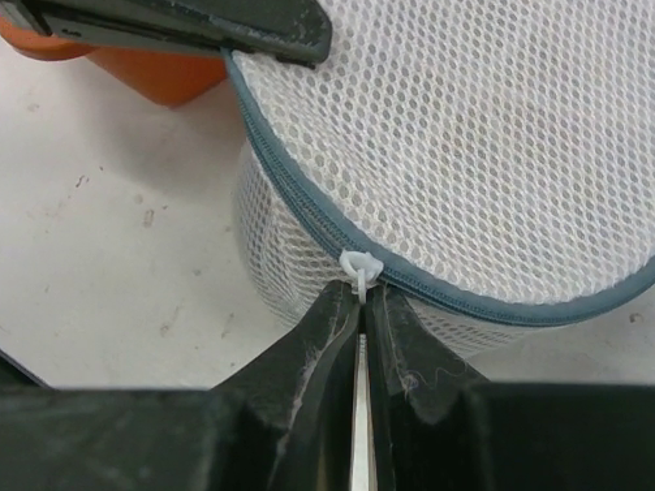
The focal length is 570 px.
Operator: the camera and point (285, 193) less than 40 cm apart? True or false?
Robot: True
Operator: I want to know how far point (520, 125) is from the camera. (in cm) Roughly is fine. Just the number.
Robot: 16
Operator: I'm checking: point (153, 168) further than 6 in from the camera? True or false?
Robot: True
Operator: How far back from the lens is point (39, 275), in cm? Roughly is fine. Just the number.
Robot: 36
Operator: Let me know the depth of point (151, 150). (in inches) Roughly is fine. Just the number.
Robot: 15
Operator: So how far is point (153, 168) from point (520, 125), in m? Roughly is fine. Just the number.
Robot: 0.26
